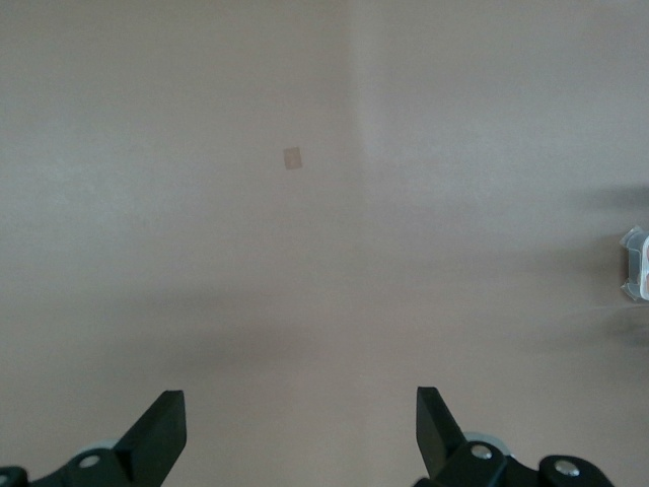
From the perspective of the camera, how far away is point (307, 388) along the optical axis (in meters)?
0.585

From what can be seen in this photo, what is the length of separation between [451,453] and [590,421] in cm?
62.7

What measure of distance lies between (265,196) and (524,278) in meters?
0.393

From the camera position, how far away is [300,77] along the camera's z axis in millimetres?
545

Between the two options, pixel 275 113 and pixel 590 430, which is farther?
pixel 590 430

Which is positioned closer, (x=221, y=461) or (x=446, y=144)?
(x=446, y=144)

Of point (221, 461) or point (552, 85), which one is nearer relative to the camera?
point (552, 85)

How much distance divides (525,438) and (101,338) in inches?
25.74

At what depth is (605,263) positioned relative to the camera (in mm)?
565

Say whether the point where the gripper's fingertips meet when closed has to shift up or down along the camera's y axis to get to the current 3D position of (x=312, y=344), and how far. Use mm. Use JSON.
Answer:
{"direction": "down", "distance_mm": 80}

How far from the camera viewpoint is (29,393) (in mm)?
589

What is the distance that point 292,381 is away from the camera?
1.916 ft

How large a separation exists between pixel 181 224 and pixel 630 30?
2.226 feet

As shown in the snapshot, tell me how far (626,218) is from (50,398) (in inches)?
35.05

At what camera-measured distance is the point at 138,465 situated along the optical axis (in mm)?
114

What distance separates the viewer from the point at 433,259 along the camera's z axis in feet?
1.858

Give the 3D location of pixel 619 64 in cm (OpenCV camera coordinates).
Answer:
(40.3, -25.3, 53.9)

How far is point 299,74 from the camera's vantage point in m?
0.544

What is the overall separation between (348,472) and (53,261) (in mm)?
541

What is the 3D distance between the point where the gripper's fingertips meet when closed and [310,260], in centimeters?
40.6

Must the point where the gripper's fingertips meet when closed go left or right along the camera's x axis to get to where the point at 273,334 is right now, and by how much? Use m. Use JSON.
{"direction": "left", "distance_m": 0.070}

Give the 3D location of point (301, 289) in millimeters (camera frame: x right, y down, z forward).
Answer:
(-38, 61, 572)

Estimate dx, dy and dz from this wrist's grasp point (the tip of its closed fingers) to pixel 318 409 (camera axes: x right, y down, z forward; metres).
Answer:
(-0.003, 0.180, 0.423)

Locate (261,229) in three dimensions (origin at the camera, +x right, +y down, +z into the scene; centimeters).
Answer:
(-9.5, -2.6, 56.5)

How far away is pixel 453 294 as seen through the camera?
0.571 metres
